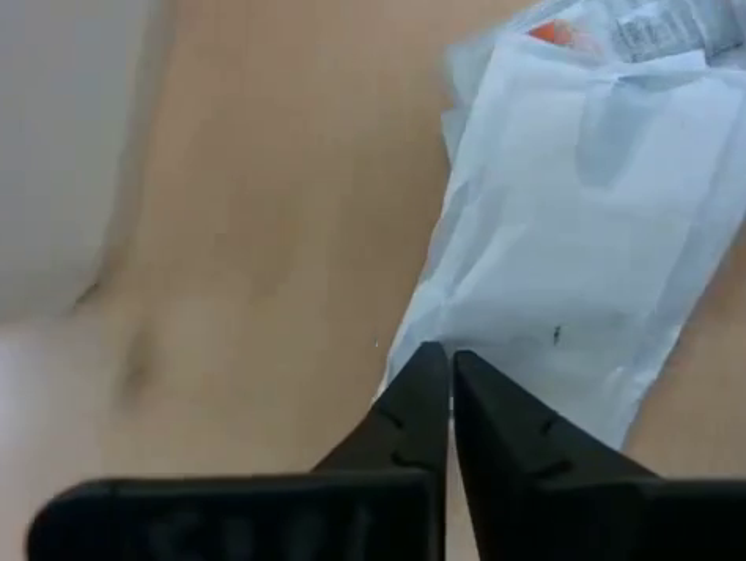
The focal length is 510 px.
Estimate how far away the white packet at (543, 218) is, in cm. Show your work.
Real span ~ 5.5 cm
Edges: (450, 187), (710, 275)
Span in pixels = sqrt((710 - 450)**2 + (275 - 187)**2) = 274 px
Distance from the camera = focal length * real span / span in pixels = 510 * 5.5 / 274 = 10.2 cm
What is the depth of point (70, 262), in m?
0.12
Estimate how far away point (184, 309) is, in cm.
11.9
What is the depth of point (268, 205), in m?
0.11
